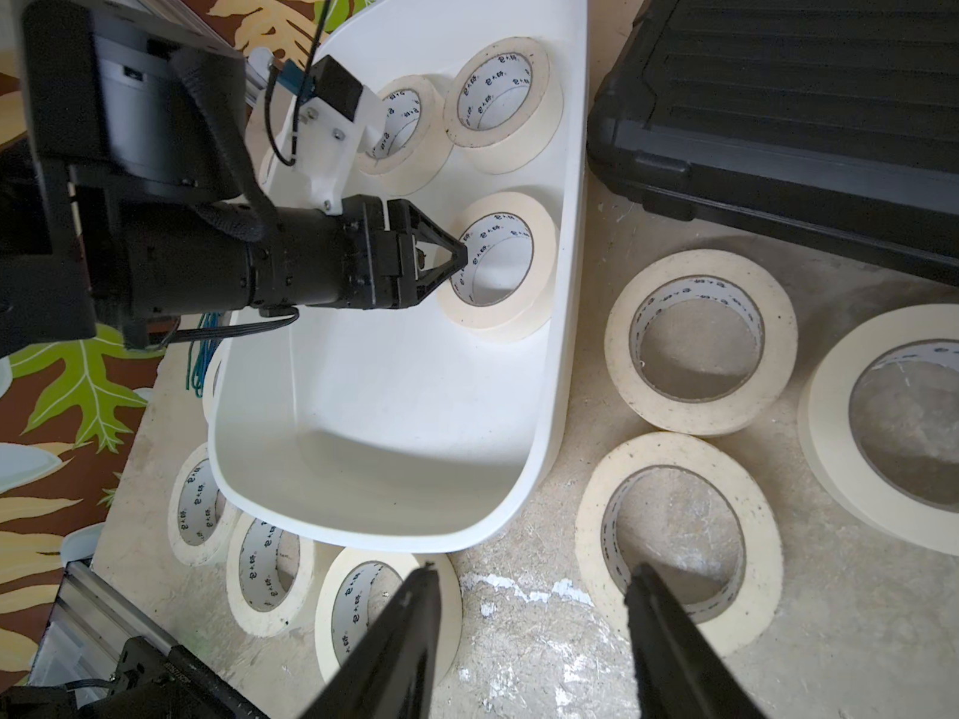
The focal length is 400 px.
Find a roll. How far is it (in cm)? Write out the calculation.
Pixel: (716, 275)
Edge pixels: (684, 432), (717, 250)
Span in pixels = sqrt((717 - 684)**2 + (432 - 250)**2) = 185 px
Actual span ~ 11.3 cm
Depth = focal length * actual span / span in pixels = 400 * 11.3 / 185 = 24.4 cm
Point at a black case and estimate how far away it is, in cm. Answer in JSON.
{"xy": [892, 133], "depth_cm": 20.4}
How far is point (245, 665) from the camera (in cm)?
39.2
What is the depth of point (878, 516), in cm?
20.4
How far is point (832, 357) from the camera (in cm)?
22.7
